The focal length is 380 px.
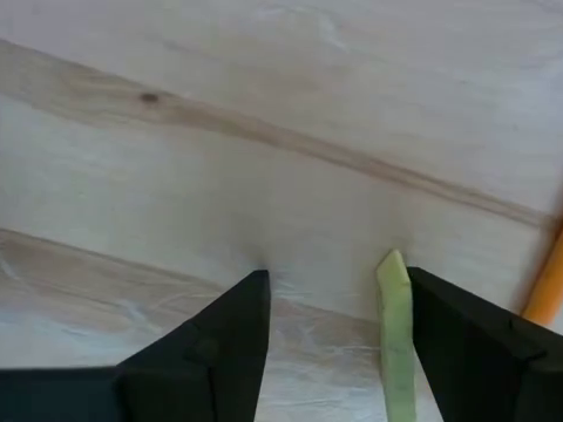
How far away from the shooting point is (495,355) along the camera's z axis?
0.062 metres

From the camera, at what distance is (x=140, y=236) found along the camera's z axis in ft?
0.347

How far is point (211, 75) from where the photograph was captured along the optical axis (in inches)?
3.64

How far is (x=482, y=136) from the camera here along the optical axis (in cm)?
9.6

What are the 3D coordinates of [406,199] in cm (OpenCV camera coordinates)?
(3.4, -0.3, 10.2)

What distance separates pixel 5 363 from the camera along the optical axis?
0.392 feet

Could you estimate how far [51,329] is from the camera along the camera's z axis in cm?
11.6

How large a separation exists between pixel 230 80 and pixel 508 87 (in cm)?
6.9

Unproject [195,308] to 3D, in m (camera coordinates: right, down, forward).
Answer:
(-0.025, 0.029, 0.113)

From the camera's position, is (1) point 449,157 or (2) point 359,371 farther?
(2) point 359,371

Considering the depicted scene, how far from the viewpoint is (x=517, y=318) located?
0.070 meters

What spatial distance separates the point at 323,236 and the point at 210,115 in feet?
0.143

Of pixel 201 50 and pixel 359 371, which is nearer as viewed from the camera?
pixel 201 50

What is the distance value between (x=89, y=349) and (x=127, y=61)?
0.085 m

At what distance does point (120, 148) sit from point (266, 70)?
42mm

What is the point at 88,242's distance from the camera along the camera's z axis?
107 millimetres

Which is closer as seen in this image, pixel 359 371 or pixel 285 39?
pixel 285 39
